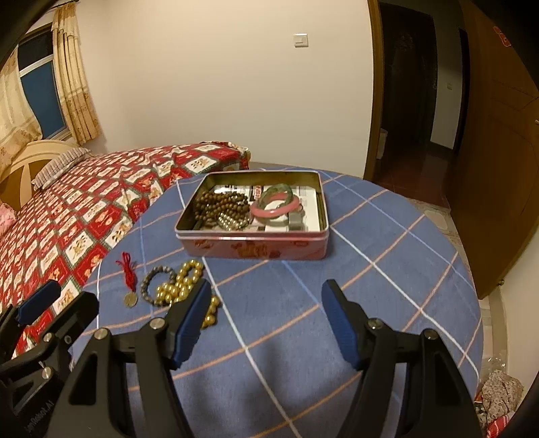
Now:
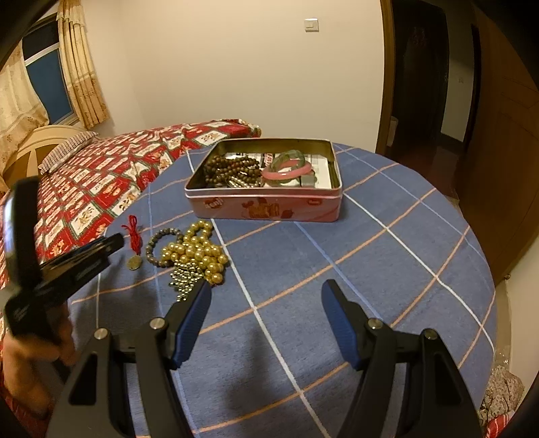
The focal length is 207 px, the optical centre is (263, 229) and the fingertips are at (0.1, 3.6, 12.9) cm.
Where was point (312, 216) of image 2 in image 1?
[300, 255]
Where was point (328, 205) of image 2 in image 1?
[314, 245]
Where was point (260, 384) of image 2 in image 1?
[254, 415]
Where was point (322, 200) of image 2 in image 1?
[309, 242]
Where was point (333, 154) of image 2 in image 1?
[320, 186]
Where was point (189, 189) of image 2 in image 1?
[179, 230]
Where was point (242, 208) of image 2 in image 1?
[231, 248]
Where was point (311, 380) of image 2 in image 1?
[298, 411]
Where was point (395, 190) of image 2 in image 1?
[383, 221]
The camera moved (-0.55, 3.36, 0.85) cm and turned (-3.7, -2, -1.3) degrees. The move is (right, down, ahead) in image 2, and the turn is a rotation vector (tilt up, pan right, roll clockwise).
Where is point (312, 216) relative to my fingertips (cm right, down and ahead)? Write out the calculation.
Same point in image 1: (300, 255)
Lens distortion: small
Without the rotation = (300, 255) rotated by (3.7, 2, 1.3) degrees = (307, 243)
Shift in y = 243 - 216 = 27 px
Pixels from centre = 243 - 229 = 14 px
Depth = (focal length * move down - pixels from centre * move ahead) / shift = (207 * 3.36 - 14 * 0.85) / 27 = (695.52 - 11.9) / 27 = 683.62 / 27 = 25.3 cm
Right of the camera ≈ 6.2 cm
Down from the camera ≈ -1.6 cm
Offset = (right, down, depth) - fingertips = (6.2, -1.6, 25.3) - (0.1, 3.6, 12.9) = (6.1, -5.2, 12.4) cm
Between the fingers? no
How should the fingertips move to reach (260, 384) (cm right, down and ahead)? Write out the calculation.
Same point in image 1: (254, 415)
Lens distortion: too large to triangulate
Estimated depth ≈ 13.1 cm
Right of the camera ≈ -0.2 cm
Down from the camera ≈ 12.3 cm
Offset = (right, down, depth) - fingertips = (-0.2, 12.3, 13.1) - (0.1, 3.6, 12.9) = (-0.3, 8.7, 0.2) cm
Between the fingers? no
